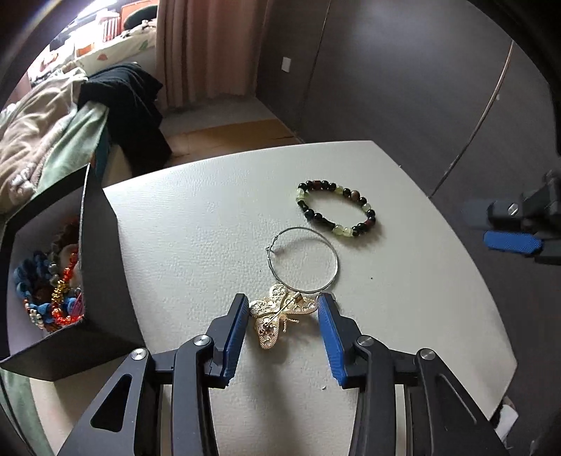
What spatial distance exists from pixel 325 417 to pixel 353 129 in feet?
2.747

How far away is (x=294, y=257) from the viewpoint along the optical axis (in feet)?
0.493

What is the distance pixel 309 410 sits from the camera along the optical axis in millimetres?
96

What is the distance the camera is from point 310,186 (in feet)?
0.609

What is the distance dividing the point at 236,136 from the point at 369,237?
41.30 inches

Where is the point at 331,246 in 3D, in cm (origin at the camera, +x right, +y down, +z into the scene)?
(3.7, 0.2, 15.8)

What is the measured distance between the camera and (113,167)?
440 millimetres

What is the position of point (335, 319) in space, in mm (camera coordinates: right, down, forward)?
(24, 34, 91)

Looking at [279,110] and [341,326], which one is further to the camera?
[279,110]

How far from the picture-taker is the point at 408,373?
2.34 inches

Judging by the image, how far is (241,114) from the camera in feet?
3.801

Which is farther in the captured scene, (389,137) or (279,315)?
(389,137)

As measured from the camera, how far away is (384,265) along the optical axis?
15.7 centimetres

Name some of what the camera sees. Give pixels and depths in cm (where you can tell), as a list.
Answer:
- gold butterfly brooch (280,314): 12.1 cm
- thin silver hoop (304,260)
- black box (87,280)
- white table (196,231): 15.0 cm

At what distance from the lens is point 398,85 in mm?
448

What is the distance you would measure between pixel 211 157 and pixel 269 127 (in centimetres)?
41.3

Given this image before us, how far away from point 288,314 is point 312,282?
0.028 meters

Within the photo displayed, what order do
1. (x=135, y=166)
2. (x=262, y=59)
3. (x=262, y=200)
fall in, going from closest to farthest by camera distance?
(x=262, y=200), (x=135, y=166), (x=262, y=59)
